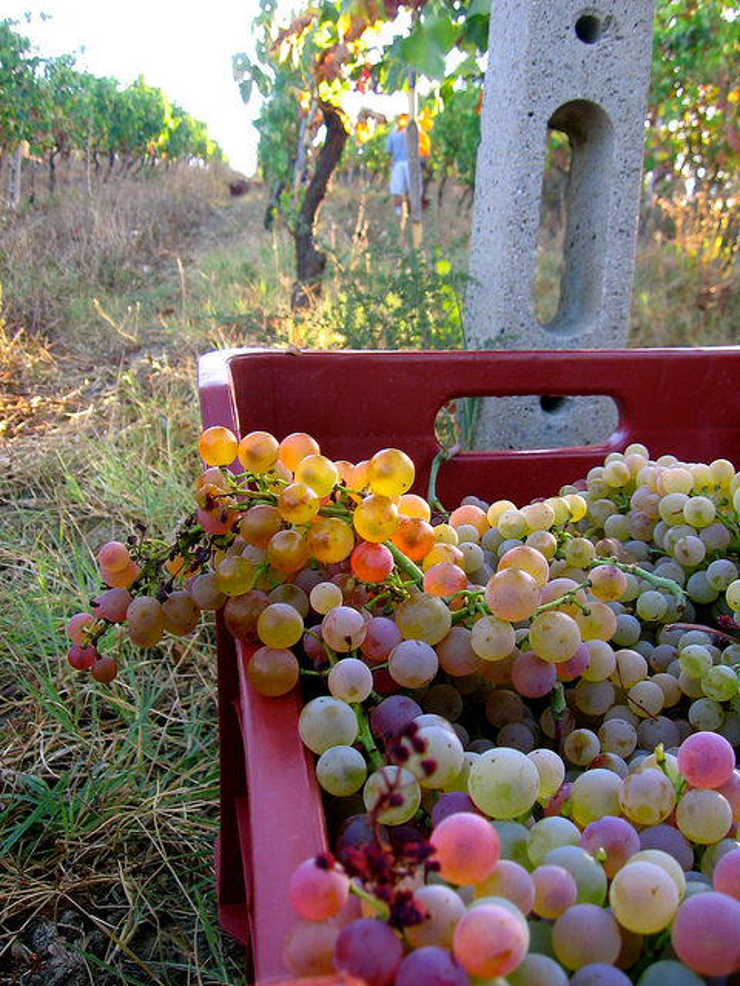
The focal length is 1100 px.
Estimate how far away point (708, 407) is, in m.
0.523
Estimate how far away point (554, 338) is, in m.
0.794
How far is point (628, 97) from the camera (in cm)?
74.1
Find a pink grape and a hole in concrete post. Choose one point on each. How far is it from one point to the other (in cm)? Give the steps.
Pink grape: pixel (491, 940), depth ≈ 26.3 cm
Hole in concrete post: pixel (580, 216), depth ≈ 80.4 cm
Offset across the image ≈ 33.2 cm
Depth offset = 80.4 - 26.3 = 54.1 cm
Distance = √(offset across the image² + depth offset²) = √(33.2² + 54.1²) = 63.5 cm
